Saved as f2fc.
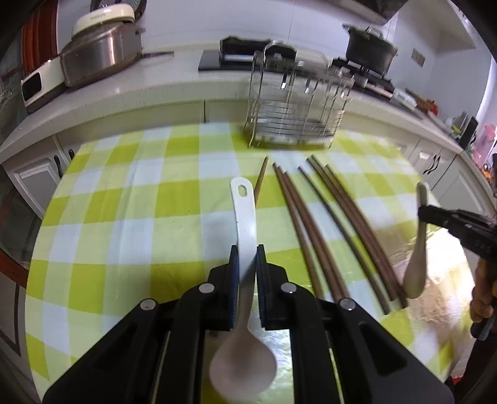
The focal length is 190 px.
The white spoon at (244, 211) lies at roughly 11.8cm from the camera.
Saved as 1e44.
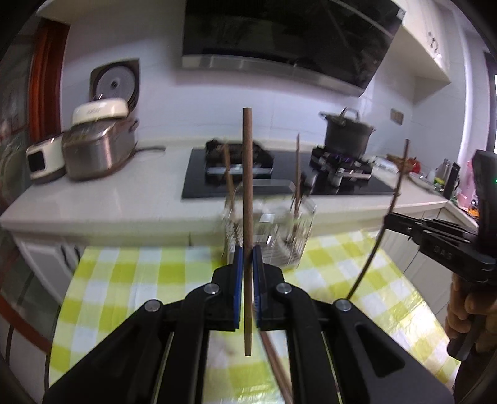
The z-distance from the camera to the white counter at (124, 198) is 40.2cm.
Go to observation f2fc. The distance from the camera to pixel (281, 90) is 23.4cm.
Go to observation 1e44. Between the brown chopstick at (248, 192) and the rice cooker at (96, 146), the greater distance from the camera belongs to the rice cooker.
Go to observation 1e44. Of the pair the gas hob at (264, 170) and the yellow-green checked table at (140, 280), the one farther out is the gas hob.
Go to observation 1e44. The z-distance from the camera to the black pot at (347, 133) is 61.3cm.
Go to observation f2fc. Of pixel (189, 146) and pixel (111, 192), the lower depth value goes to pixel (111, 192).
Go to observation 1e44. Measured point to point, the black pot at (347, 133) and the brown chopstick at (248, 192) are 66.8cm apart.
